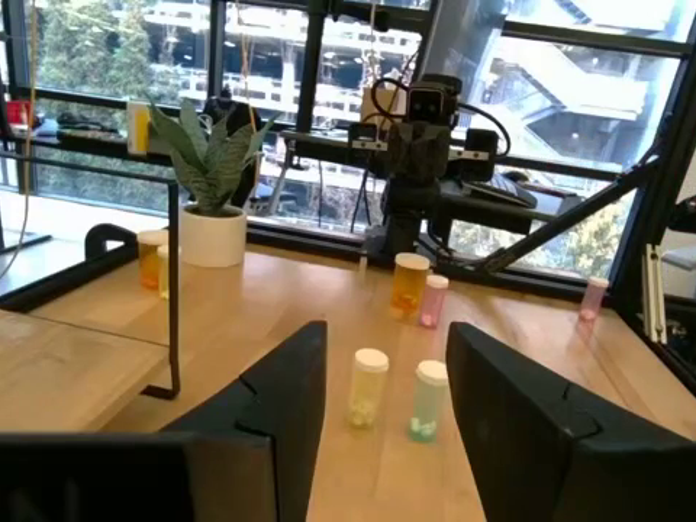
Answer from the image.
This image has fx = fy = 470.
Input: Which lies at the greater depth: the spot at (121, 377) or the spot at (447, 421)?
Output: The spot at (447, 421).
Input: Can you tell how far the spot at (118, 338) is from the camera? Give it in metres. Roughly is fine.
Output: Approx. 0.38 m.
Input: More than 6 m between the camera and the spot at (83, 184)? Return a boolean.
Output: False
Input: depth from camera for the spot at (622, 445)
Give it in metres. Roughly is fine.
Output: Approx. 0.05 m.
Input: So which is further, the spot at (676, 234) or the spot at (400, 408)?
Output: The spot at (676, 234).
